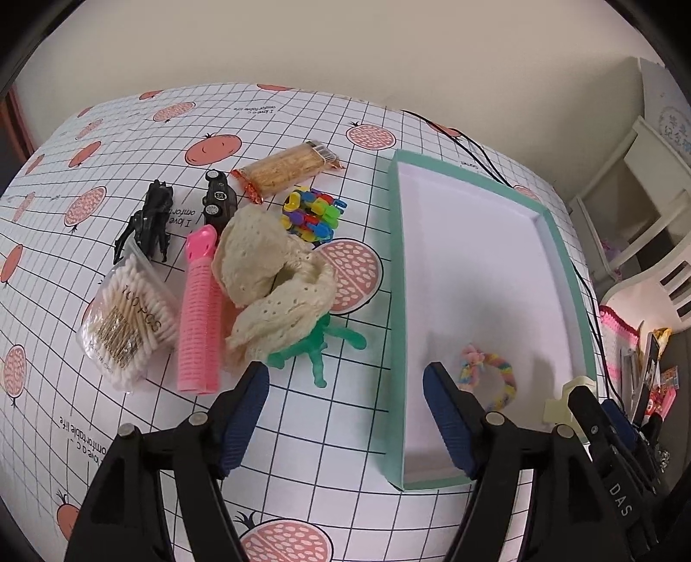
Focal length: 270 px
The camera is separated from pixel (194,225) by 199 millimetres.
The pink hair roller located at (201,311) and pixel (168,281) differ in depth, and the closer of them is the pink hair roller located at (201,311).
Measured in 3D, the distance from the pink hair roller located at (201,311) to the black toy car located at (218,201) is 92 millimetres.
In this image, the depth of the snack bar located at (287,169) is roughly 211 millimetres.
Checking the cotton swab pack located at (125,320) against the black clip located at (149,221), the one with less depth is the cotton swab pack.
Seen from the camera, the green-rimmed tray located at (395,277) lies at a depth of 194 millimetres.
